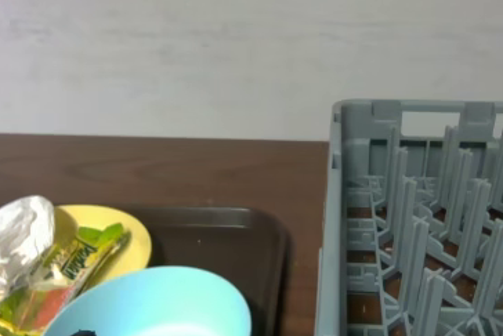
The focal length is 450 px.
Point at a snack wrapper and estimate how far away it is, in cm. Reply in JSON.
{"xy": [20, 315], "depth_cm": 30.7}
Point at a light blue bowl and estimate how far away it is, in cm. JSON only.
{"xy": [167, 317], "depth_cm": 30.6}
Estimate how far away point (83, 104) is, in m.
0.601
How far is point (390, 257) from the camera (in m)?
0.369
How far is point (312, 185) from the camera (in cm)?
50.6
